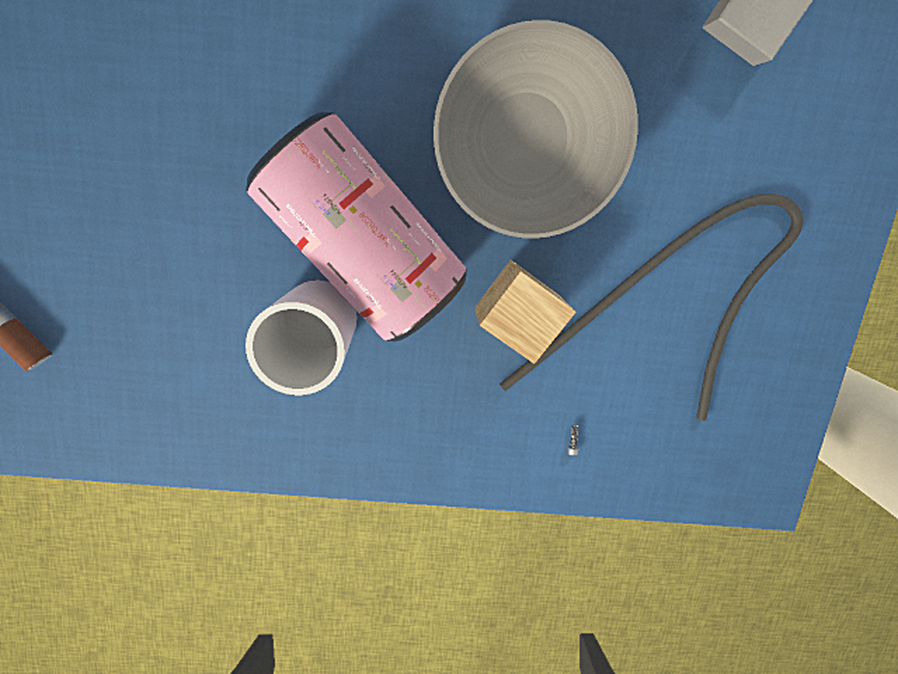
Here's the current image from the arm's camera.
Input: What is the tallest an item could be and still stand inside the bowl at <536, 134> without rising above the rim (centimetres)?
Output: 3.6 centimetres
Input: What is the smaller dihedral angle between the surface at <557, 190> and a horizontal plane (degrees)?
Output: 36°
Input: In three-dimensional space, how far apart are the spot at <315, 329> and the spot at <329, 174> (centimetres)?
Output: 11.8 centimetres
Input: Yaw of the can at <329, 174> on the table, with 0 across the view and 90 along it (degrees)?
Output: 50°
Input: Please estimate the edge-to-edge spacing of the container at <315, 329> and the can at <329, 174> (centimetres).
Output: 0.6 centimetres
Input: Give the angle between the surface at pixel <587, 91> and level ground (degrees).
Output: 42°
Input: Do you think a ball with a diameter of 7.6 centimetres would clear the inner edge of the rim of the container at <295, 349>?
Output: Nope
